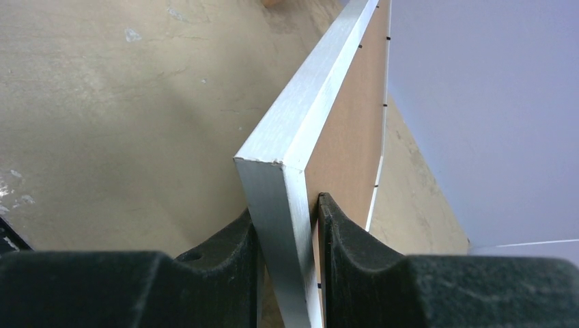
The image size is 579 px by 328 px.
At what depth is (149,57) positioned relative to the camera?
0.316 m

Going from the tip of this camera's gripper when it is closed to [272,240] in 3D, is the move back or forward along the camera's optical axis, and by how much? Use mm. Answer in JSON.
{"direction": "back", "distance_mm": 42}

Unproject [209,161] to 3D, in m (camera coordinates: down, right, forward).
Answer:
(-0.008, -0.096, 0.335)

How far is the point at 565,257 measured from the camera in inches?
27.21

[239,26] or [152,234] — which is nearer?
[152,234]

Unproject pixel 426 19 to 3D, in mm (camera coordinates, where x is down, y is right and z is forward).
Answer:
(-322, 283, 634)

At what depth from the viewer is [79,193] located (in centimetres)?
24.3

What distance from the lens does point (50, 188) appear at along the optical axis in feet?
0.755

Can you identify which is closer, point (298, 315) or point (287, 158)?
point (287, 158)

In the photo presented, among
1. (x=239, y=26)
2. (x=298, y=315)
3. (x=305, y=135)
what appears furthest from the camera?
(x=239, y=26)

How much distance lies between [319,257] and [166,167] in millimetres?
226

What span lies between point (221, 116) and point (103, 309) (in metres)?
0.347

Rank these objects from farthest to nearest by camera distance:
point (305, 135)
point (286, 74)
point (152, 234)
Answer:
point (286, 74)
point (152, 234)
point (305, 135)

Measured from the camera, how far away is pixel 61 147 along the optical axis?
0.794 ft

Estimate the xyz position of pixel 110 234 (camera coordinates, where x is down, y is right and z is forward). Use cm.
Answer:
(5.5, -15.7, 25.1)

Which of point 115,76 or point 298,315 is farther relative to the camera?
point 115,76

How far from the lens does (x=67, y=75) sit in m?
0.259

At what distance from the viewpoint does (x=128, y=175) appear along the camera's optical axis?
0.272 meters

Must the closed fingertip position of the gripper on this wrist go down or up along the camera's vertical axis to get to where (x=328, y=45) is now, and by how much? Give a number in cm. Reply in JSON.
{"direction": "up", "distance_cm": 7.9}

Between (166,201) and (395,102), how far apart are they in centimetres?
63.2

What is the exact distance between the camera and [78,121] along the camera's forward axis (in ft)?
0.837

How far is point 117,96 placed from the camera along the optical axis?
283 mm

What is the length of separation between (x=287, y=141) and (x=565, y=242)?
93.4 cm

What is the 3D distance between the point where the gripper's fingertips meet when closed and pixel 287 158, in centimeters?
6.4

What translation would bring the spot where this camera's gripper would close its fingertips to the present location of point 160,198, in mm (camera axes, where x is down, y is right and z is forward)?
(13, -129, 137)

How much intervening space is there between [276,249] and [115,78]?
0.271 meters

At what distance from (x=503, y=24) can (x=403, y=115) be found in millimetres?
273
